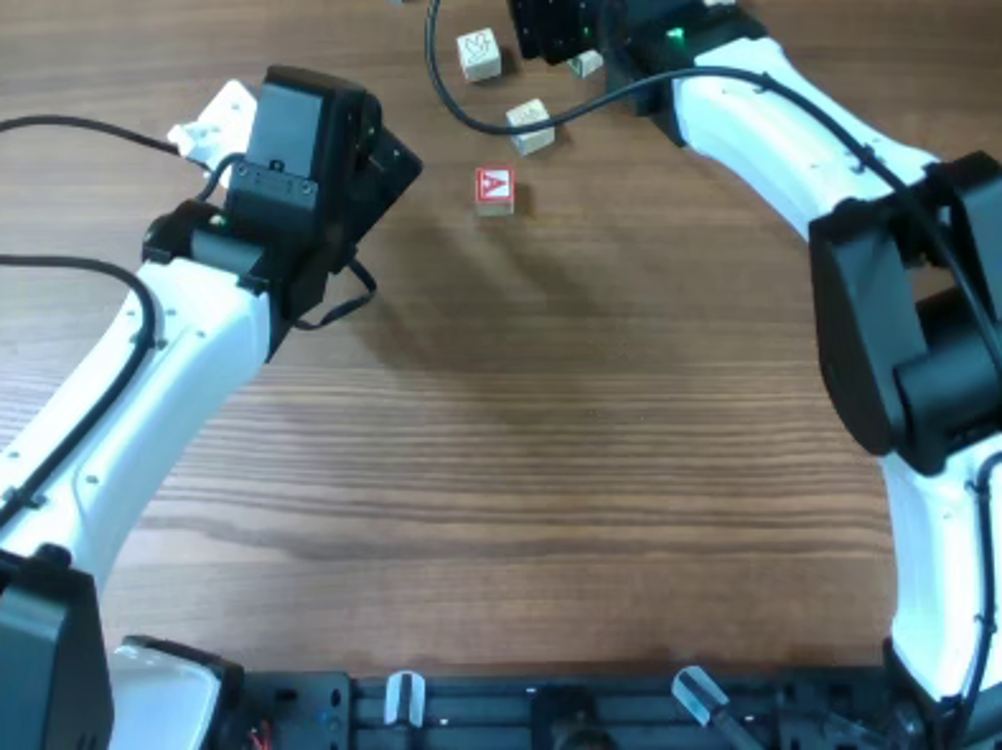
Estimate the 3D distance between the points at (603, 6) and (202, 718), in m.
0.515
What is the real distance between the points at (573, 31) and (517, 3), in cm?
4.6
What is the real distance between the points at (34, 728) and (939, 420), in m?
0.403
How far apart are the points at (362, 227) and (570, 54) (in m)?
0.220
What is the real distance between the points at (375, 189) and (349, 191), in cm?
1.7
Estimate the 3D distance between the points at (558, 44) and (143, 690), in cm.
51.8
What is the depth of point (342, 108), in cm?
64.1
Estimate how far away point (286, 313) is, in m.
0.609
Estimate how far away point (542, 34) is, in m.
0.847
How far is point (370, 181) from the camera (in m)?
0.754
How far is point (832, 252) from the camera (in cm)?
51.7
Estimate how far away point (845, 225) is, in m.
0.522
